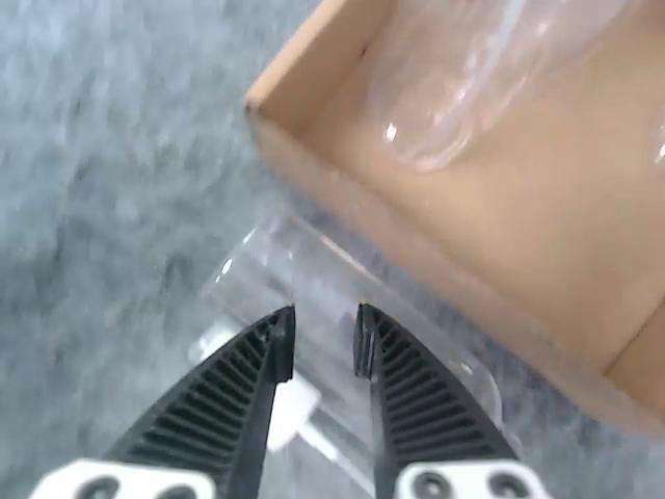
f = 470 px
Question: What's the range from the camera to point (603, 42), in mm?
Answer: About 187 mm.

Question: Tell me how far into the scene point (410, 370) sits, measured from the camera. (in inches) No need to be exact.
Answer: It's roughly 4 in from the lens.

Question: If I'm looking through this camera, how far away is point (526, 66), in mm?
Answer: About 183 mm from the camera.

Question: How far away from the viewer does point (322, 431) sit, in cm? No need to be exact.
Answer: 16 cm.

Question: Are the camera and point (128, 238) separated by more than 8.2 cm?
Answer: Yep

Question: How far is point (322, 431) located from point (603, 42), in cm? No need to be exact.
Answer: The distance is about 19 cm.

